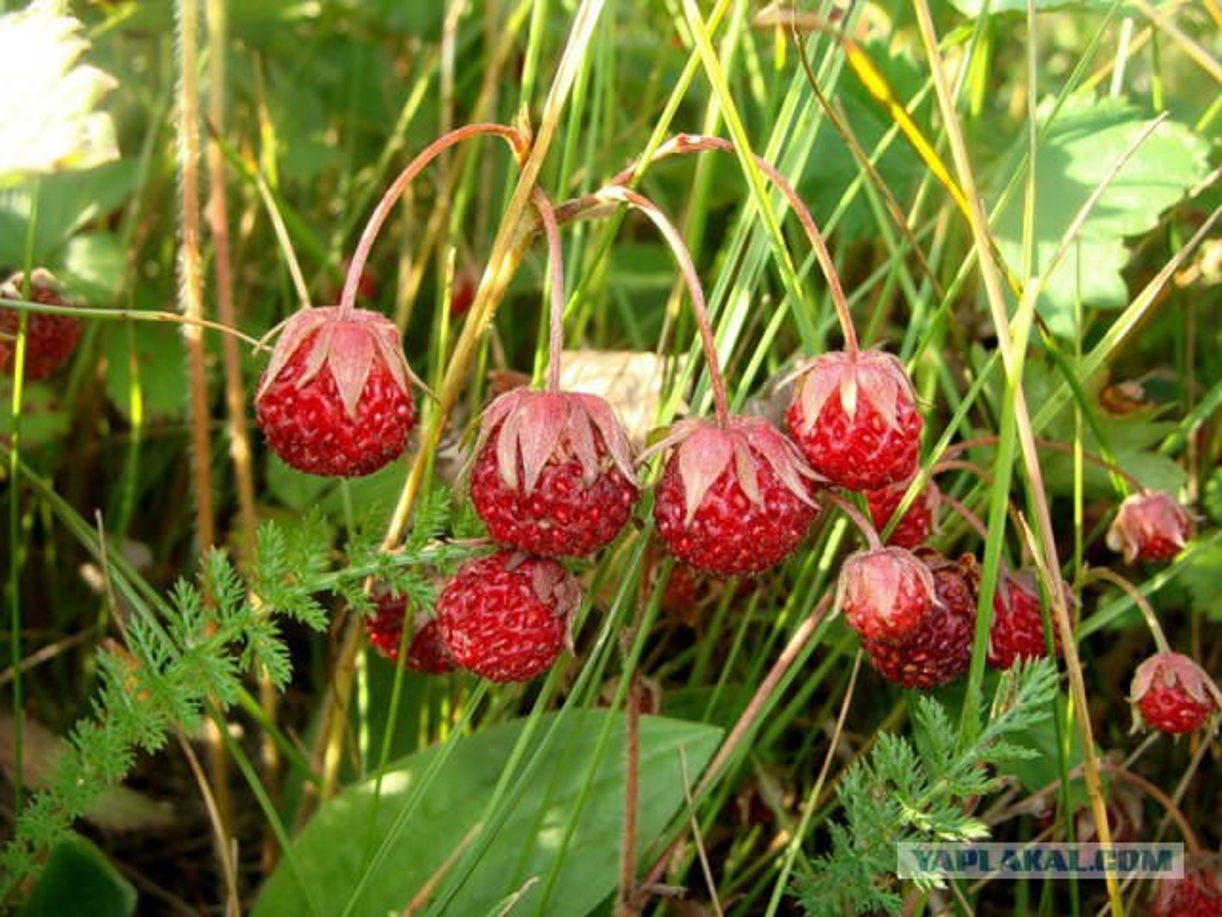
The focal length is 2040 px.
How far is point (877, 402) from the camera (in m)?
0.181
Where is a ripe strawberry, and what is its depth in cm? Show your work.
Location: (552, 472)
Endpoints: (506, 392), (596, 549)
Size in pixels = √((596 − 506)² + (549 − 392)²) = 181 px
Real size ≈ 1.6 cm
Distance from the camera = focal length × real size ÷ size in pixels = 2040 × 1.6 ÷ 181 = 18.0 cm
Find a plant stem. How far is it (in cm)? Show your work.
Location: (692, 287)
Endpoints: (627, 188), (728, 425)
Size in pixels = √((728 − 627)² + (425 − 188)²) = 258 px
Real size ≈ 2.3 cm
Distance from the camera = focal length × real size ÷ size in pixels = 2040 × 2.3 ÷ 258 = 18.2 cm
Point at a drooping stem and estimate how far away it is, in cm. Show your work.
Location: (793, 201)
Endpoints: (676, 134), (856, 329)
Size in pixels = √((856 − 676)² + (329 − 134)²) = 265 px
Real size ≈ 2.4 cm
Distance from the camera = focal length × real size ÷ size in pixels = 2040 × 2.4 ÷ 265 = 18.5 cm
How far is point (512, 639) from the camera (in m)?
0.184
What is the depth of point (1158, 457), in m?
0.238
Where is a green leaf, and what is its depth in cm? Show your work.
Location: (1110, 214)
Endpoints: (1039, 308), (1142, 115)
Size in pixels = √((1142 − 1039)² + (308 − 115)²) = 219 px
Real size ≈ 2.6 cm
Distance from the camera = focal length × real size ÷ size in pixels = 2040 × 2.6 ÷ 219 = 24.2 cm
